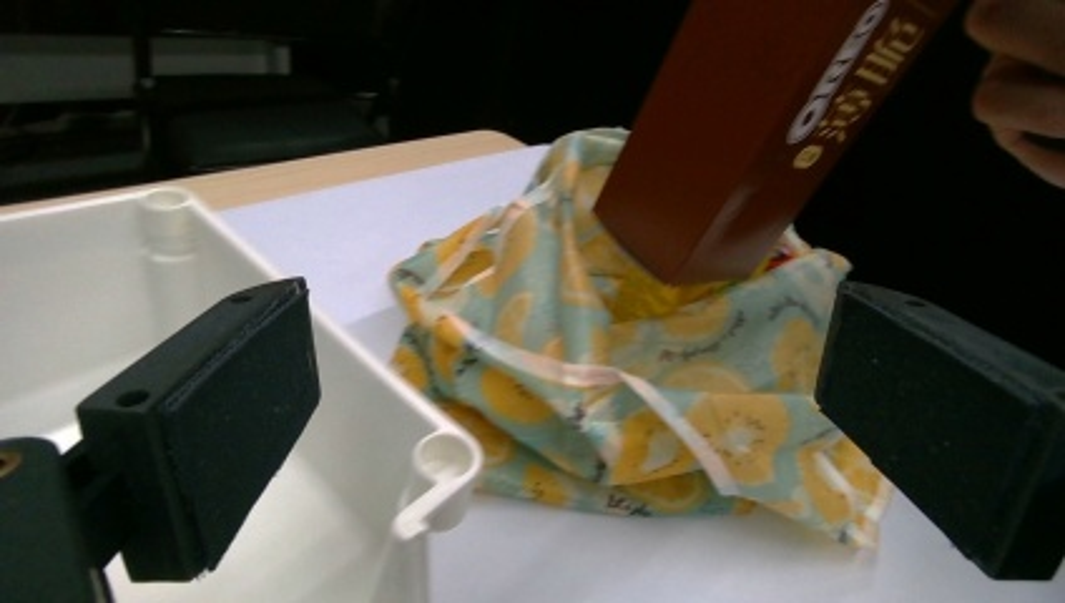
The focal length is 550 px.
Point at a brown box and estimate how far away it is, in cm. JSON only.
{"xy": [782, 69], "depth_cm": 16.1}
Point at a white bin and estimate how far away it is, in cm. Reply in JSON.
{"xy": [119, 265], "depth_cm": 22.8}
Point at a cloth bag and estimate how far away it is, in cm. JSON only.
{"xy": [624, 383], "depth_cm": 21.2}
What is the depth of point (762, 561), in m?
0.243
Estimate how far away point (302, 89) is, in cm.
117.5
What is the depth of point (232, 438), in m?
0.071
